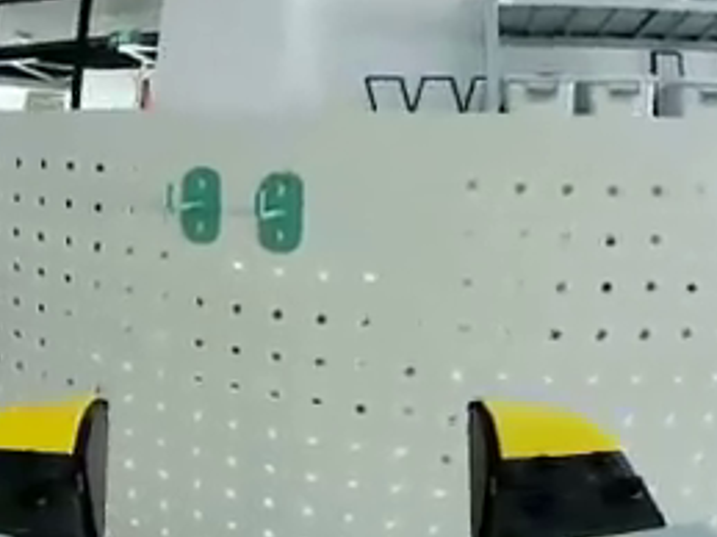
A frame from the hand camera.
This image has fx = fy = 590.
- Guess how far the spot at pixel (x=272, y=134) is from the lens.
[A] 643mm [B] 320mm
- [B]
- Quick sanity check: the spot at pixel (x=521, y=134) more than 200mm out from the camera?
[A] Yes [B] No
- [A]
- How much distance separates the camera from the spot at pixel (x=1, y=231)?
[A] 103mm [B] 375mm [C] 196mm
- [B]
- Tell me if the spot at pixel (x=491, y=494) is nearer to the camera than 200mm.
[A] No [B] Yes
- [B]
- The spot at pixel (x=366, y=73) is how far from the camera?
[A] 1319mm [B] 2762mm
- [B]
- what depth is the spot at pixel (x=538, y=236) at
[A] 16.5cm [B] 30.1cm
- [B]
